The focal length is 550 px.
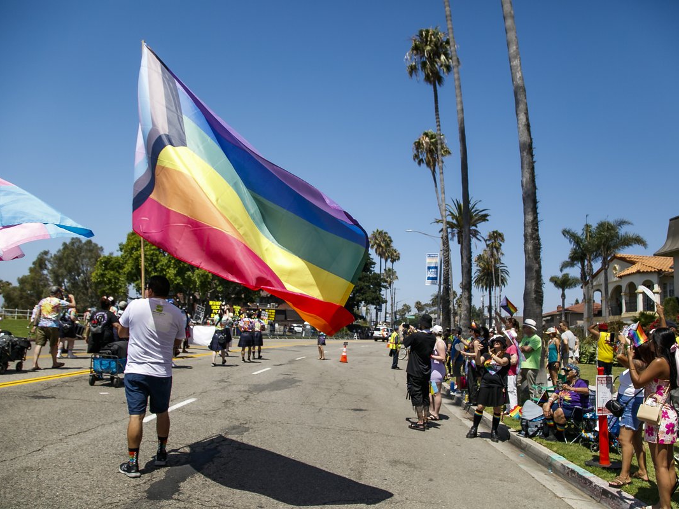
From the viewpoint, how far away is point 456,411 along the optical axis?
13130 mm

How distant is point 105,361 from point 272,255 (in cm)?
718

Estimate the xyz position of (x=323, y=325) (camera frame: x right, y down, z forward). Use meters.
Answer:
(-0.17, 0.75, 5.81)

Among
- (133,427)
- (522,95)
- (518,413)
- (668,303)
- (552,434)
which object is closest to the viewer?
(133,427)

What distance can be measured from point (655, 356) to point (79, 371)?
12735 millimetres

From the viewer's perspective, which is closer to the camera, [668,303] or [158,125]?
[158,125]

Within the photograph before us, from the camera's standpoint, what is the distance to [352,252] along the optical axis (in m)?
6.38

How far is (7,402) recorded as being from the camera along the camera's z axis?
8881mm

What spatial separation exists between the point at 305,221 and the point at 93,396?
21.0 ft

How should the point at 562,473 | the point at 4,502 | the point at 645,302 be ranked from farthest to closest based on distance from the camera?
the point at 645,302, the point at 562,473, the point at 4,502

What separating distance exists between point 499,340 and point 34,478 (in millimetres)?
7539

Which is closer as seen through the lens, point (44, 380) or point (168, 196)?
point (168, 196)

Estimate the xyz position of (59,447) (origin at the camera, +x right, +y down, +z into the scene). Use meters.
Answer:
(-3.26, 2.25, 6.46)

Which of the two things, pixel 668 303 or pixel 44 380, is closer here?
pixel 44 380

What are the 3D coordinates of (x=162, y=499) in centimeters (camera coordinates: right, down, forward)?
(-161, 223, 504)

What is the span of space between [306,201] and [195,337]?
27556 millimetres

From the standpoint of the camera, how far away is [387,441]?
8.55m

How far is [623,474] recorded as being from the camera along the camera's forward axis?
20.8 feet

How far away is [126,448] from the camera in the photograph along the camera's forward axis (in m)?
6.63

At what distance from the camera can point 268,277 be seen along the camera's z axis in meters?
5.78

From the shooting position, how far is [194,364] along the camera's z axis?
18.6 metres

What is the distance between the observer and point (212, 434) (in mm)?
7834

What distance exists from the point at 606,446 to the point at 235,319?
36.2 meters
